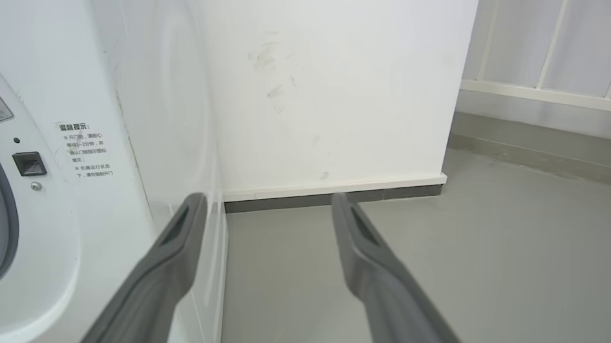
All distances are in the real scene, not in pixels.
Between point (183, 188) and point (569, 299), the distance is 33.2 inches.
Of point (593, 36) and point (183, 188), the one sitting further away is point (593, 36).
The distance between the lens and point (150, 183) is 11.1 inches.
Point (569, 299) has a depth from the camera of 29.0 inches.
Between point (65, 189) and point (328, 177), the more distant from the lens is point (328, 177).
